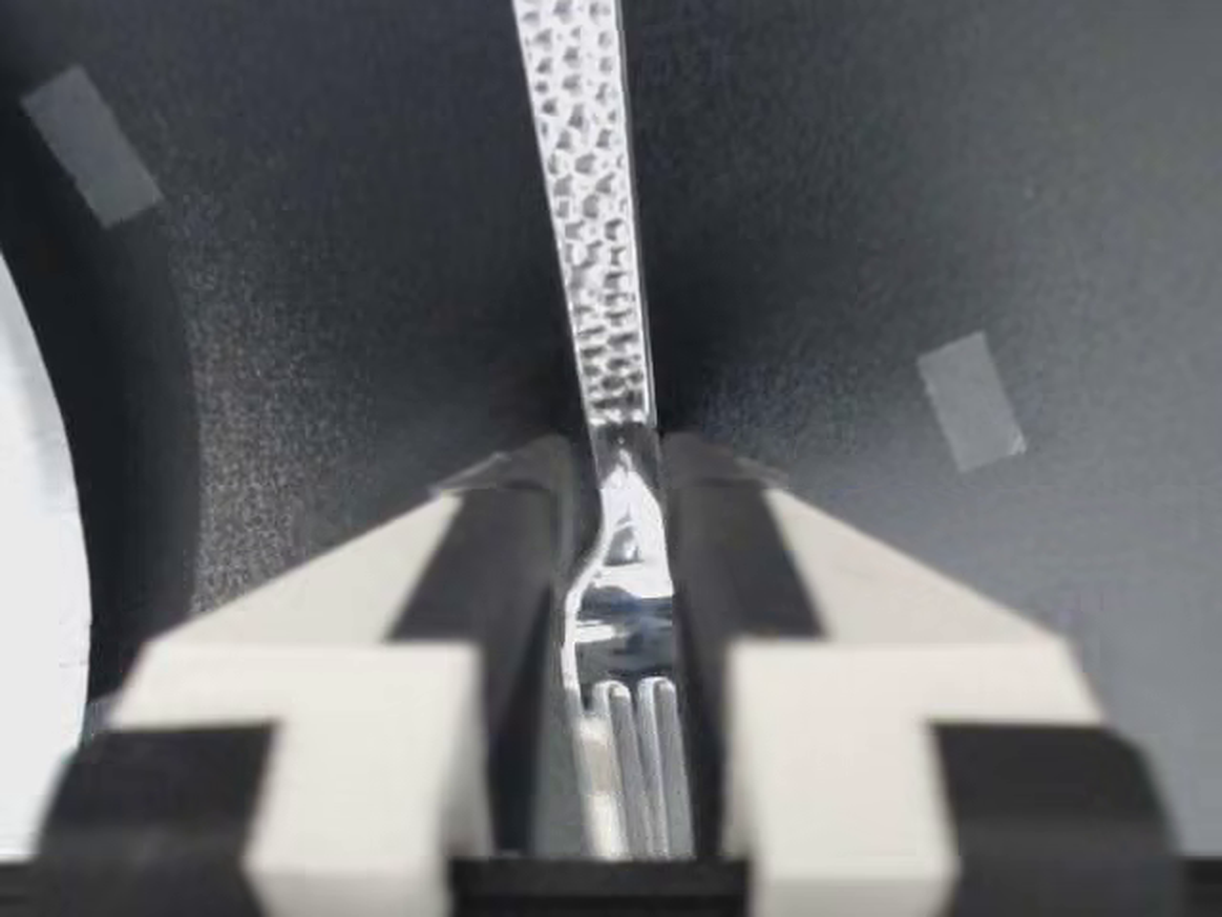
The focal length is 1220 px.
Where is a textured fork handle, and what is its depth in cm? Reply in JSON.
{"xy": [569, 39], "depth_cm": 14.5}
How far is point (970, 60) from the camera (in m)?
0.15
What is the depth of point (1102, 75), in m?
0.15
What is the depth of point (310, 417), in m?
0.17
